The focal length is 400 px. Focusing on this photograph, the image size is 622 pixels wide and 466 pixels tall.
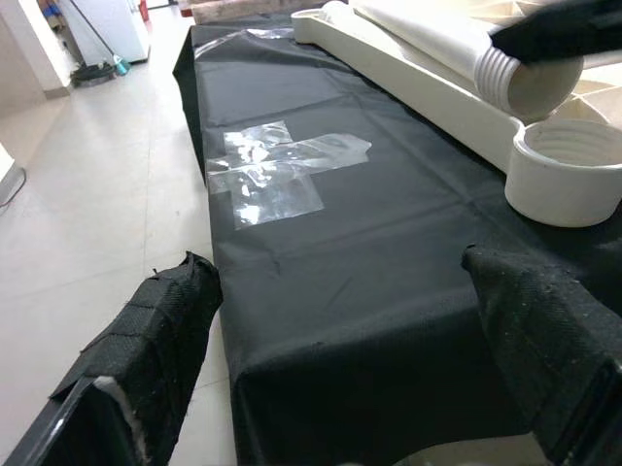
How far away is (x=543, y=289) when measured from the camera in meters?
0.073

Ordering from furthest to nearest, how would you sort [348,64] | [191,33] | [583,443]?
[191,33], [348,64], [583,443]

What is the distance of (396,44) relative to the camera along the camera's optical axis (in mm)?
409

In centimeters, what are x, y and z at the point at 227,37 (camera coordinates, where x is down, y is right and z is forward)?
(-34.0, -14.7, 67.6)

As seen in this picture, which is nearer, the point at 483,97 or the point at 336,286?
the point at 336,286

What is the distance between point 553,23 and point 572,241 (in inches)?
4.29

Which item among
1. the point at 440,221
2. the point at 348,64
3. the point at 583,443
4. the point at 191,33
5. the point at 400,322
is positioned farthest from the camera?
the point at 191,33

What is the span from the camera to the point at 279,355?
172mm

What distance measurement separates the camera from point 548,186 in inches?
8.01

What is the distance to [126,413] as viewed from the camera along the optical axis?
0.202 feet

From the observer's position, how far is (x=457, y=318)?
177 mm

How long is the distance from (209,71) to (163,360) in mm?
554

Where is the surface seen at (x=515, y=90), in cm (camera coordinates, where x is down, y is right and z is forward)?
(-8.7, 12.4, 23.8)

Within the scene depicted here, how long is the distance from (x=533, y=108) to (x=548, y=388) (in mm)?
221

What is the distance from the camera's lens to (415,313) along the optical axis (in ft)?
0.595

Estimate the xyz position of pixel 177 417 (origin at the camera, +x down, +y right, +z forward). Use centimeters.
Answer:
(3.6, -2.7, 7.7)

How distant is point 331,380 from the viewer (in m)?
0.170

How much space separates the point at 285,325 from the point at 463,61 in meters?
0.237

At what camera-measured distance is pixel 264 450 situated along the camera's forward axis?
0.579 feet

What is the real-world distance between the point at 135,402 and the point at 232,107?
0.404m

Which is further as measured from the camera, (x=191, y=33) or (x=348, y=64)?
(x=191, y=33)

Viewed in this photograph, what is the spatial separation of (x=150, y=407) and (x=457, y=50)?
1.042ft

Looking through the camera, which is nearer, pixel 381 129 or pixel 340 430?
pixel 340 430
